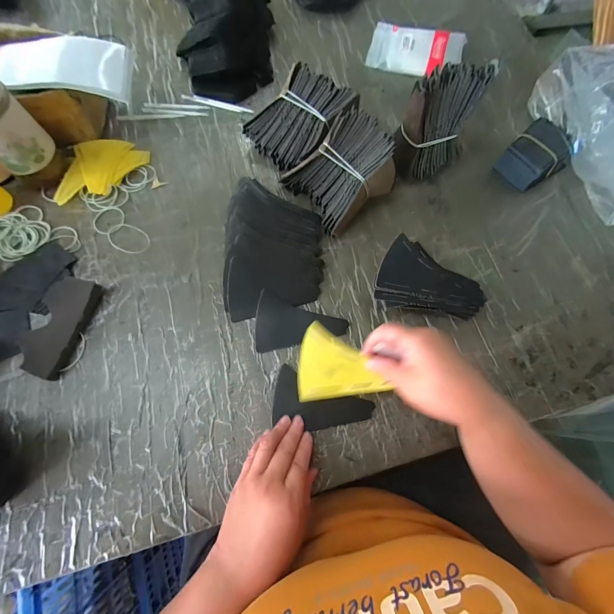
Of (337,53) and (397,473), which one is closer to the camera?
(397,473)

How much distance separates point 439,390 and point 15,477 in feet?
1.519

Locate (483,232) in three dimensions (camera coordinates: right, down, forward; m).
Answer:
(0.274, -0.117, 0.456)

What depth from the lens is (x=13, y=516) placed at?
12.34 inches

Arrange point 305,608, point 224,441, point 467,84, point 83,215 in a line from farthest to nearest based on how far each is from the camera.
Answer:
1. point 83,215
2. point 467,84
3. point 224,441
4. point 305,608

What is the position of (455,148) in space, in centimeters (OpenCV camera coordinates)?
(23.3, -24.8, 45.7)

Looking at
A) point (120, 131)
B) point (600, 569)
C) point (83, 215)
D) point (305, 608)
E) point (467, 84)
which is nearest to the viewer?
point (305, 608)

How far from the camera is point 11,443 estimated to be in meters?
0.337

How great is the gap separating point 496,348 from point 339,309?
217 millimetres

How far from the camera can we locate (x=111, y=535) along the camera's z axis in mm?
310

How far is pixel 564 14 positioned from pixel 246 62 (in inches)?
26.58

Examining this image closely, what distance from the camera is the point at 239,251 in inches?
15.44

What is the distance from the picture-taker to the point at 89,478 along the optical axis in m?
0.329

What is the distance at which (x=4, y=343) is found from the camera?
369mm

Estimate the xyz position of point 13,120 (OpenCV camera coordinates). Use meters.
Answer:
(-0.365, -0.233, 0.364)

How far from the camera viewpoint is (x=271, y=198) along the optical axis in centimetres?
42.2

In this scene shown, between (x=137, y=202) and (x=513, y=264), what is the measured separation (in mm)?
575

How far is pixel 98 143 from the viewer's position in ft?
1.553

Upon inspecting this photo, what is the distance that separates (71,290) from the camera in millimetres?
388

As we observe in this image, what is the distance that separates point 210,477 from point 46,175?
498mm

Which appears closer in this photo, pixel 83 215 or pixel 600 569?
pixel 600 569

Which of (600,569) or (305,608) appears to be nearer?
(305,608)

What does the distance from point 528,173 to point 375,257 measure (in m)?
0.272
